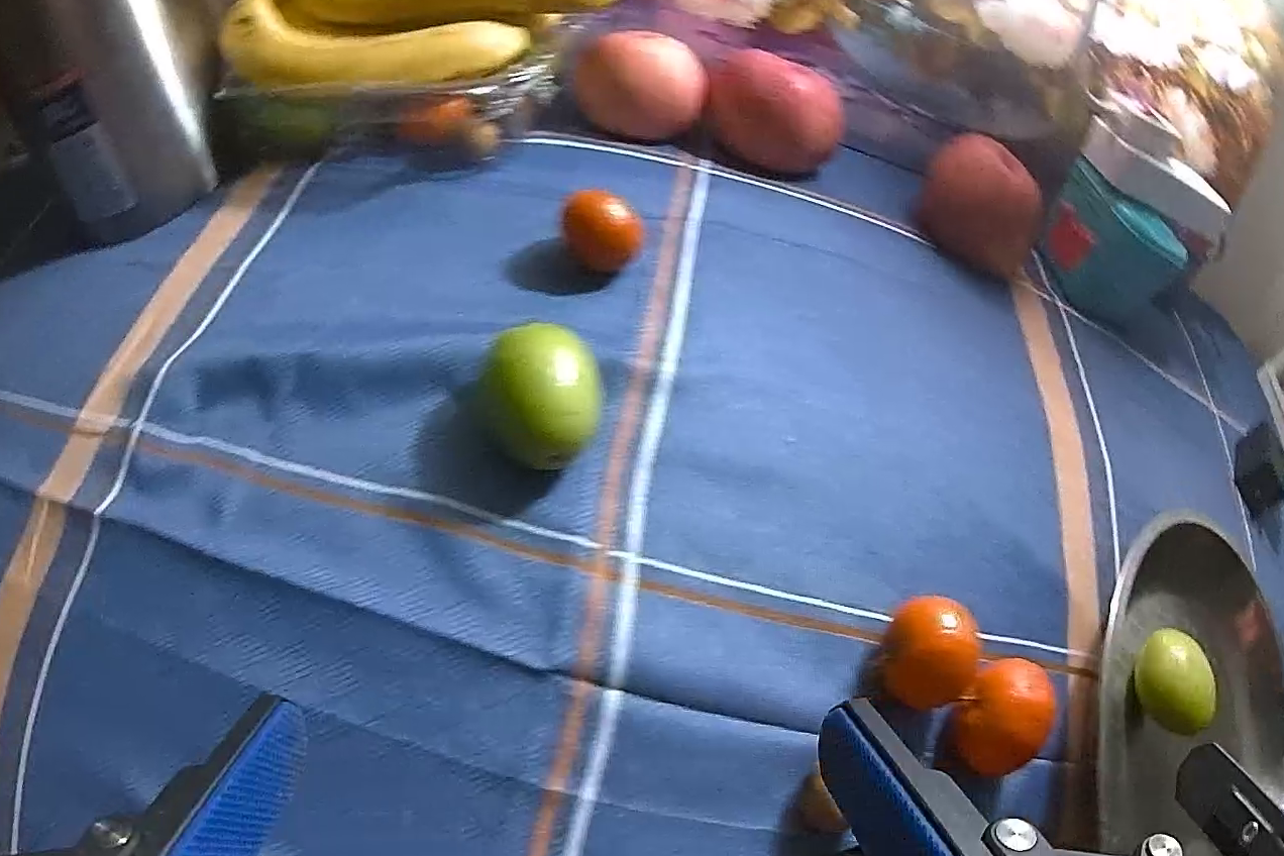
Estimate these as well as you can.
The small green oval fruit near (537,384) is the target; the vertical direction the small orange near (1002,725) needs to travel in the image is up.
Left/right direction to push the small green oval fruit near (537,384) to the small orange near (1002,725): right.
